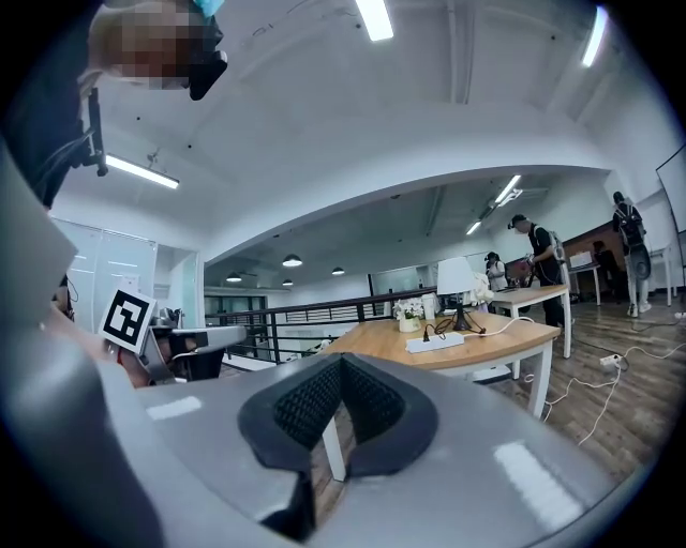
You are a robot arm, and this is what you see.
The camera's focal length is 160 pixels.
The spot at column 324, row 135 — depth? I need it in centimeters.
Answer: 207.6 cm.
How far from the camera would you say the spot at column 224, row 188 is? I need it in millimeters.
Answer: 2794 mm.
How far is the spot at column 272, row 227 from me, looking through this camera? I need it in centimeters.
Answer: 223.1 cm.
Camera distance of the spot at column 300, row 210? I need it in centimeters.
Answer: 206.4 cm.
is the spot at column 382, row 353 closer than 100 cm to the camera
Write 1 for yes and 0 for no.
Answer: 1
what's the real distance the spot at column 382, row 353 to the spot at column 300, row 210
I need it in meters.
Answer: 2.012 m.
